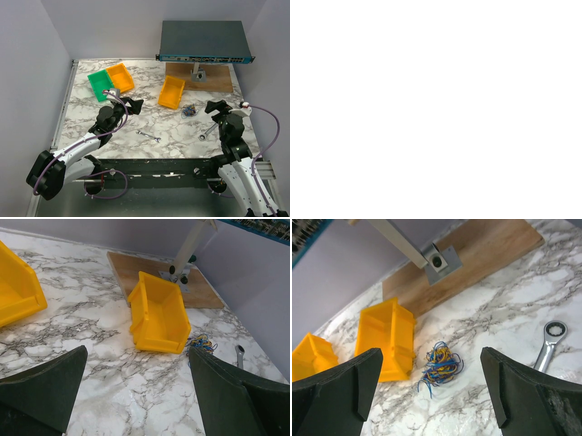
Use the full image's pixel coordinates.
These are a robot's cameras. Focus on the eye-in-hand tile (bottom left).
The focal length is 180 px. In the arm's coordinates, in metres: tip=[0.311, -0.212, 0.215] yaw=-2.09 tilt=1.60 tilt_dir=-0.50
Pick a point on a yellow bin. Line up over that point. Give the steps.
Yellow bin: pixel (159, 315)
Going straight down, the gripper lands at: (87, 415)
Error right in the picture: about 0.135 m
Error up in the picture: about 0.275 m
Picture right, in the arm's axes = (cos(yaw), sin(yaw)) = (cos(-2.09), sin(-2.09)) = (-0.496, -0.868)
Picture up, in the arm's axes = (-sin(yaw), cos(yaw)) = (0.868, -0.496)
Move = error right * picture right + error up * picture up = 0.135 * (-0.496, -0.868) + 0.275 * (0.868, -0.496) = (0.172, -0.254) m
New position = tip + move = (0.311, -0.212) + (0.172, -0.254) = (0.483, -0.466) m
Length of the move = sqrt(0.172^2 + (-0.254)^2) = 0.307 m
Lined up to begin with (within 0.02 m)? 0.307 >= 0.02, so no
